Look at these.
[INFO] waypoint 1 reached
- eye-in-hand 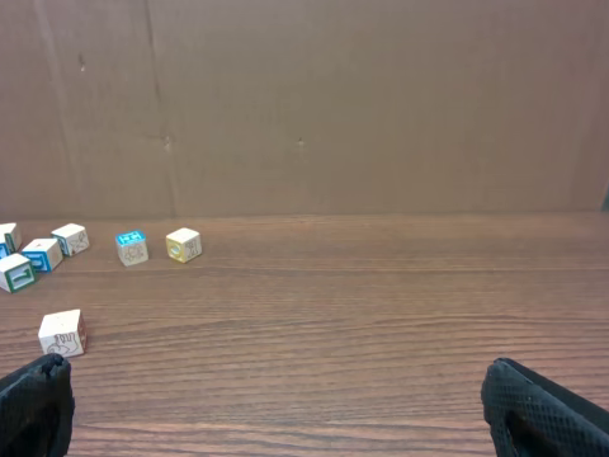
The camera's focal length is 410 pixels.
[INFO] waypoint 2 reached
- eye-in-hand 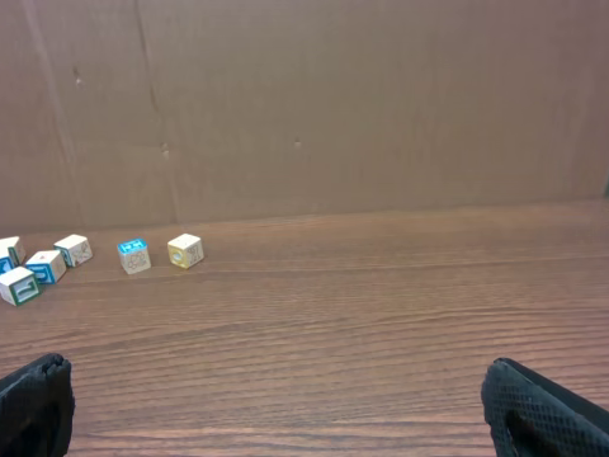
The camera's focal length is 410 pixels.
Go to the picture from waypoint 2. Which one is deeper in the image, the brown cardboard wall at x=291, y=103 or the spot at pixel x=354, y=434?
Probably the brown cardboard wall at x=291, y=103.
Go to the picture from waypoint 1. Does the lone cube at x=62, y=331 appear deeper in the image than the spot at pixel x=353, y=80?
nope
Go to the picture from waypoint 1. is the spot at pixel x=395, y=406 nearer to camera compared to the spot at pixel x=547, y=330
yep
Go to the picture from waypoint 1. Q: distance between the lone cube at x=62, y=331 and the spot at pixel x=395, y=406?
About 27.9 centimeters, straight-line.
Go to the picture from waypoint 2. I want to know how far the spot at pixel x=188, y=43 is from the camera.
53.2 centimeters, roughly.
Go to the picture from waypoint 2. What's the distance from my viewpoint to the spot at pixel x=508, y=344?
Approximately 36.5 centimeters.
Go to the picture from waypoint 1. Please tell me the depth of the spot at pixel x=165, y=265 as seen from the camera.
Close to 49.8 centimeters.
